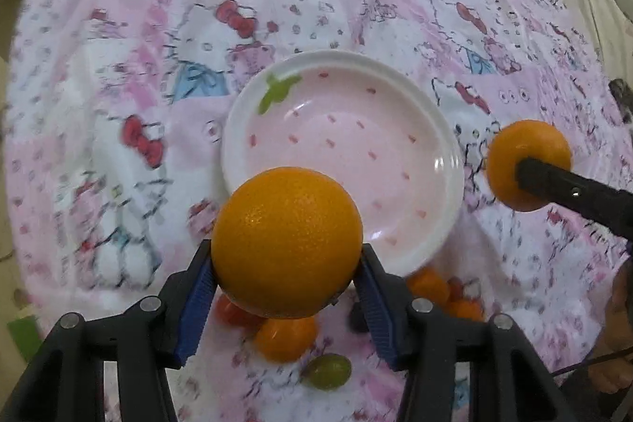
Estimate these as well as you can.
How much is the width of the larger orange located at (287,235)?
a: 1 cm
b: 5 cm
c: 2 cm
b
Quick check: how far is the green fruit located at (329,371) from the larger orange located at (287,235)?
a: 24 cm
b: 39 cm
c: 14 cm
c
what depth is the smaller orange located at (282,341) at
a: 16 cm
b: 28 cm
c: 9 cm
a
